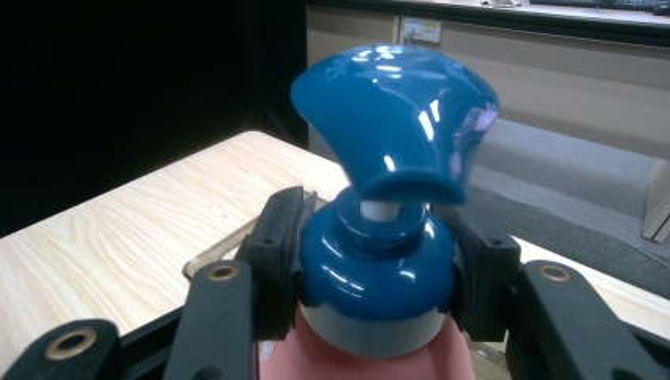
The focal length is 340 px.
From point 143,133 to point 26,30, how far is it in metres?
0.373

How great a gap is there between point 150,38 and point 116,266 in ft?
2.871

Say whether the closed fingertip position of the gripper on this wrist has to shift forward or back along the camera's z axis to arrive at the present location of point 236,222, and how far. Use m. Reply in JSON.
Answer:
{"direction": "forward", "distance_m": 0.347}

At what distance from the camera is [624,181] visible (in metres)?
1.686

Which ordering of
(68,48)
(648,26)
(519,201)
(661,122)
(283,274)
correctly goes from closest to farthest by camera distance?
(283,274)
(68,48)
(648,26)
(661,122)
(519,201)

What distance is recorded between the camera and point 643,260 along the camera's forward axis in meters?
1.277

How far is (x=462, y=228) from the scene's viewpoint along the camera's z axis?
0.082 metres

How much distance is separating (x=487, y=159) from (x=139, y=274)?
5.974 ft

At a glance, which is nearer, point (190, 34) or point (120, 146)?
point (120, 146)

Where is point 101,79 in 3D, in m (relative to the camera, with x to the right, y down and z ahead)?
(-0.644, -0.304, 0.944)

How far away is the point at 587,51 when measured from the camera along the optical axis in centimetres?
118.5

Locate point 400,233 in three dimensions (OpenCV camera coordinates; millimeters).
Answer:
(14, 9, 72)

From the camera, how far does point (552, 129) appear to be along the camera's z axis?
1365 millimetres

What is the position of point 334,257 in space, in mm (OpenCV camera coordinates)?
(0, 15, 76)

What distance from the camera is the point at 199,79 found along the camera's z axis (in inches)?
47.58

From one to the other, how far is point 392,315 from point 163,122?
1.243m

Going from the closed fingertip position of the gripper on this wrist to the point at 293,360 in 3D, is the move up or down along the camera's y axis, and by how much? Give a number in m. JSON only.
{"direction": "down", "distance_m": 0.038}

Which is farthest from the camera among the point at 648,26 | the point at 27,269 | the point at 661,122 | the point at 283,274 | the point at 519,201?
the point at 519,201

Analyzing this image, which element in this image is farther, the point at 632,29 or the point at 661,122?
the point at 661,122

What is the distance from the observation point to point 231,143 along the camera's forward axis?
25.11 inches

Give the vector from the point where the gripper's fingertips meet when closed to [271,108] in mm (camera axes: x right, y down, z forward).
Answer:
(-284, -360, 1380)

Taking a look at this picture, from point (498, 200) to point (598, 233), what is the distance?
15.54 inches

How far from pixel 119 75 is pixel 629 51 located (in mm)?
1601

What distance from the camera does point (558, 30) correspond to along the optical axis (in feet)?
3.726

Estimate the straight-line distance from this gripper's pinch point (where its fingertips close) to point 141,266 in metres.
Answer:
0.378

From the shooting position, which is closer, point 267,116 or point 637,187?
point 267,116

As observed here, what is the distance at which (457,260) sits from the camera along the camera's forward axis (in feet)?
0.262
